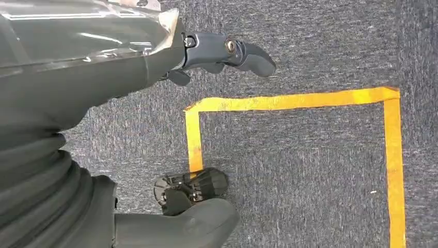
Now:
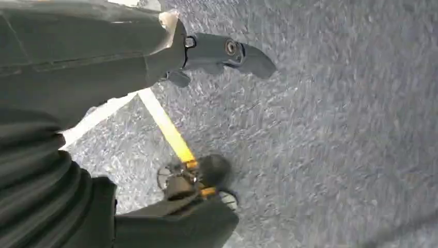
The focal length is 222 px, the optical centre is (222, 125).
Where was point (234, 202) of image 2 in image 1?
hidden
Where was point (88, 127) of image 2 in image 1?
hidden
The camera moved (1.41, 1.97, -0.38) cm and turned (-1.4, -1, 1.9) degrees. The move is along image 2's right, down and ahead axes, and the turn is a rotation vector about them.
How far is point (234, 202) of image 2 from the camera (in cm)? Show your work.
Match in image 1: hidden, so can't triangulate
Depth ~ 55.7 cm
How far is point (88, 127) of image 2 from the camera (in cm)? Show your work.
Match in image 1: hidden, so can't triangulate
Depth ~ 58.4 cm
